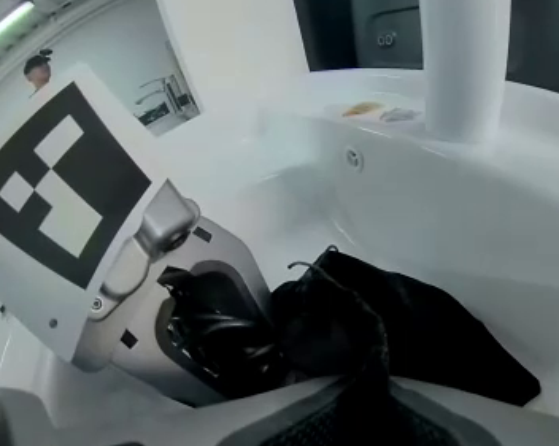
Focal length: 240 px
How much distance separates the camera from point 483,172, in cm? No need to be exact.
11cm

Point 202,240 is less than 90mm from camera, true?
Nope

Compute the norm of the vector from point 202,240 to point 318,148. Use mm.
191mm

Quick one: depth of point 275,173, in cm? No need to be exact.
32cm

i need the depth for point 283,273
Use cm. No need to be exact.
30cm

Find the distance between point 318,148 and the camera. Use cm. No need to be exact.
29cm

